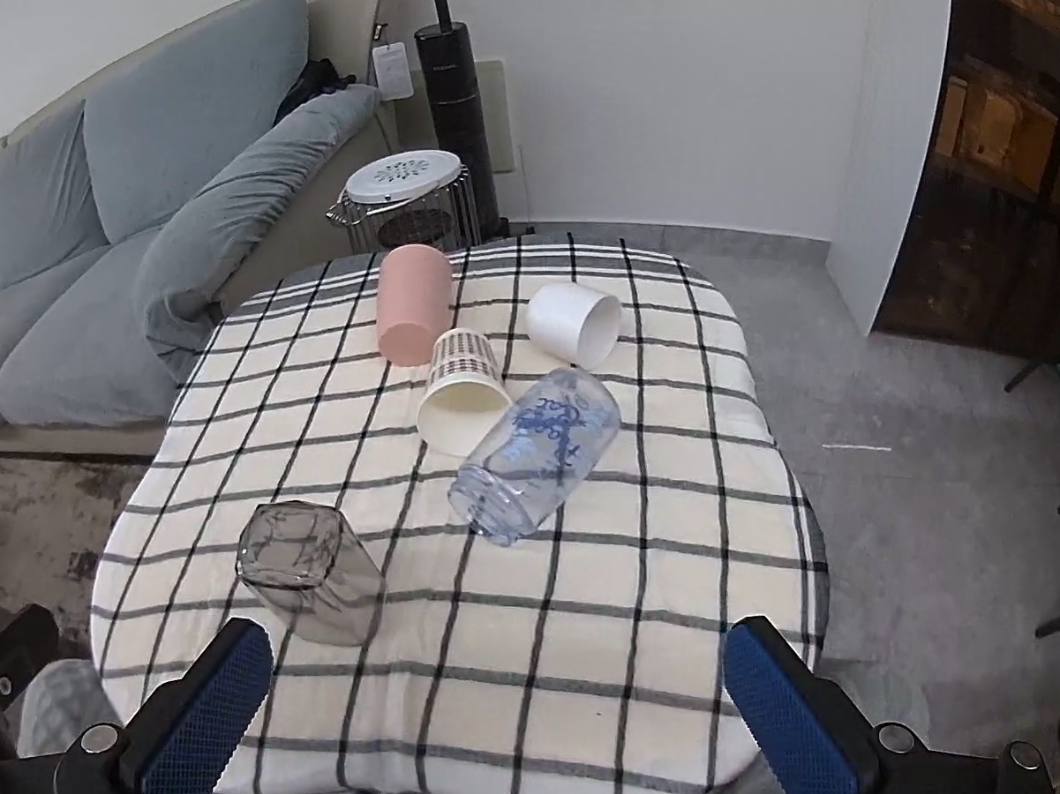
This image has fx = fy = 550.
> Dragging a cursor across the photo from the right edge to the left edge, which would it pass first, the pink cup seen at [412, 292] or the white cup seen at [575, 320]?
The white cup.
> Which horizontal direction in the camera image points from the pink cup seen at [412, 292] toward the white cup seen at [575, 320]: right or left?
Right.
